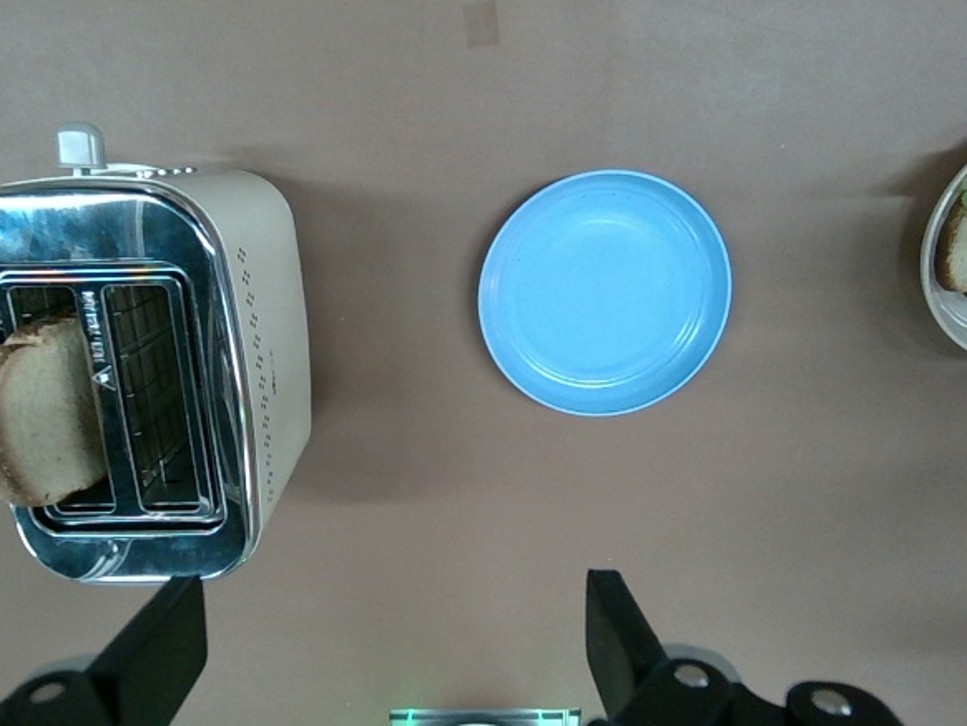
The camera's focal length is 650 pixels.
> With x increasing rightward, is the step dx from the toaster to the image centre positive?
yes
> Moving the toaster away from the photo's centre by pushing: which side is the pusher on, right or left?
right
